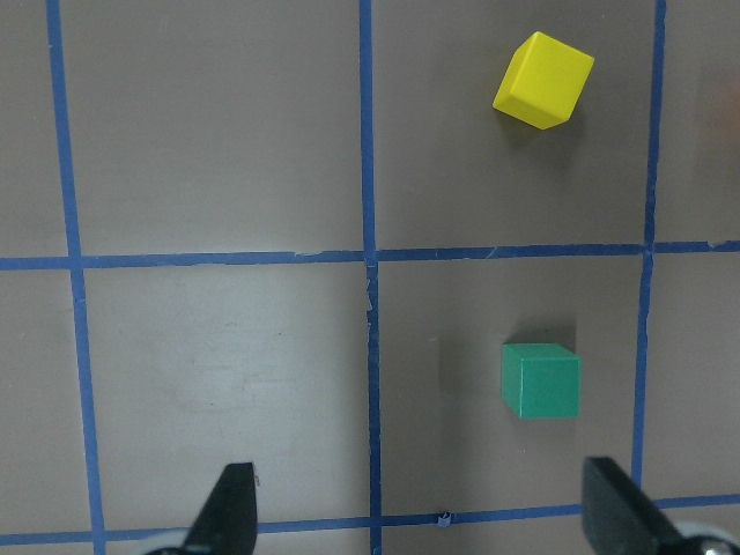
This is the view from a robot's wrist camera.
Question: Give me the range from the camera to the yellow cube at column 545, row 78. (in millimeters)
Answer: 393 mm

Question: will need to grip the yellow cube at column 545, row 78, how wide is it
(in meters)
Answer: 0.062 m

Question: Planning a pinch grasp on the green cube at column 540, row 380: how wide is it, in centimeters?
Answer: 6.5 cm

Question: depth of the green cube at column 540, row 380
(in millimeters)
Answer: 422 mm

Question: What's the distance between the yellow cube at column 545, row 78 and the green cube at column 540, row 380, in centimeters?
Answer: 22.9 cm

